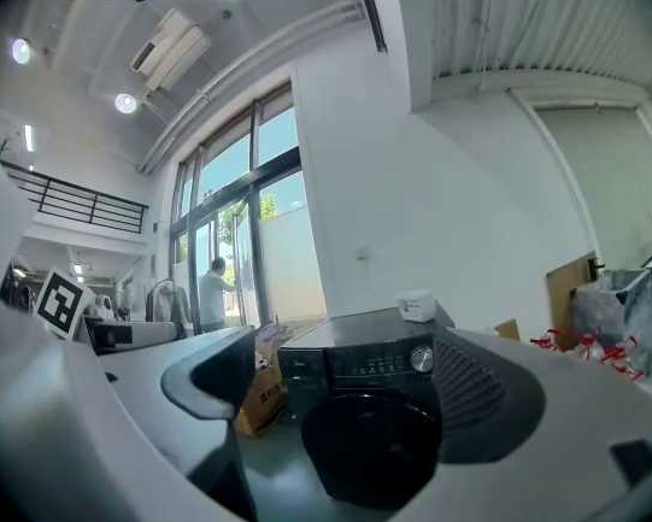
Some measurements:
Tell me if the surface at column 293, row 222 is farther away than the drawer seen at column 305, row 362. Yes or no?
Yes.
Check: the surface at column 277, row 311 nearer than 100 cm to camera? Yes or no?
No.
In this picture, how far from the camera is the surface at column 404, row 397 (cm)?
Around 43.7 cm.
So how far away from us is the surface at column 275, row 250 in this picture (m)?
That's 2.317 m.
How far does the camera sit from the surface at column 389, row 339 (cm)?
That's 48.4 cm.
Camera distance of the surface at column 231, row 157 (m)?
I'd estimate 3.187 m.
